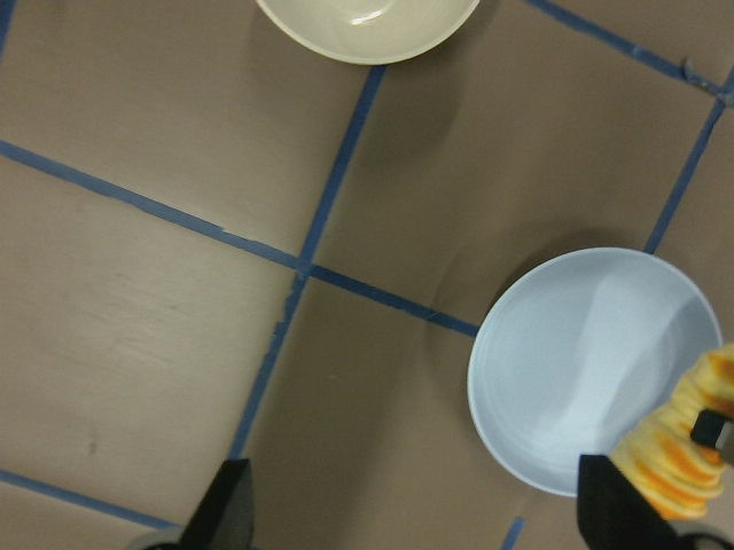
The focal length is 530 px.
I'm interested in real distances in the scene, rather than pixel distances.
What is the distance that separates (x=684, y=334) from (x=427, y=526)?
258 millimetres

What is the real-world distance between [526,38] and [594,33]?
50 mm

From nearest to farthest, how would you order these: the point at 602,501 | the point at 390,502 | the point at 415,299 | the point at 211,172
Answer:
1. the point at 602,501
2. the point at 211,172
3. the point at 415,299
4. the point at 390,502

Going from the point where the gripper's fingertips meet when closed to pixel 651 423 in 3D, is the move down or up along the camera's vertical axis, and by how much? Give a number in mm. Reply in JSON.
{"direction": "down", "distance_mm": 35}

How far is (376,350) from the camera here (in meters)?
0.414

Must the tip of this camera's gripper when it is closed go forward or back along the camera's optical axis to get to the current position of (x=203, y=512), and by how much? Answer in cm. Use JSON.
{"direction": "back", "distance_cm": 4.3}

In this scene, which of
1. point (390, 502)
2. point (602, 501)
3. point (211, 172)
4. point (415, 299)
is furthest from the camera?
point (390, 502)

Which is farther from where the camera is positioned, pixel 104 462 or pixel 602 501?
pixel 104 462

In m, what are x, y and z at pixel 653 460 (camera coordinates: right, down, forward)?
(0.170, 0.110, 0.320)

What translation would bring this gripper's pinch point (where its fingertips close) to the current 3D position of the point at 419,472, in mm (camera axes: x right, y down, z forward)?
(28, 102, 275)

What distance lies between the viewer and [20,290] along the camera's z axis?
15.21 inches

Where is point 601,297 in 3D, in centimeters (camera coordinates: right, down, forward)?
(18.1, 1.6, 41.5)

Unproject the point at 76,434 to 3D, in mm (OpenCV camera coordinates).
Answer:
(-226, 122, 409)

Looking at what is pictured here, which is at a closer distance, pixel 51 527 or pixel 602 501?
pixel 602 501

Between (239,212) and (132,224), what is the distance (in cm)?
7.6

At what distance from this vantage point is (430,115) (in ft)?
1.263

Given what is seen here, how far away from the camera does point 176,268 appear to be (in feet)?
1.284

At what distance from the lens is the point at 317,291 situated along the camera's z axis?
0.402 metres

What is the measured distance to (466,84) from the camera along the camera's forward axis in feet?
1.257

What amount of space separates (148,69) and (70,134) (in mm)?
71

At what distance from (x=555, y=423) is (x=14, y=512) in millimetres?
436

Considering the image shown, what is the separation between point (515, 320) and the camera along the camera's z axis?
41.3 cm

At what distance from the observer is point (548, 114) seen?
1.283 feet

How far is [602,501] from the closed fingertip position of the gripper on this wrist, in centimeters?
5.4

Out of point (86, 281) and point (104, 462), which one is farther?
point (104, 462)

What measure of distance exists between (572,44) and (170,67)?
0.285 m

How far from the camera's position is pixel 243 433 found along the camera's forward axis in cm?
41.8
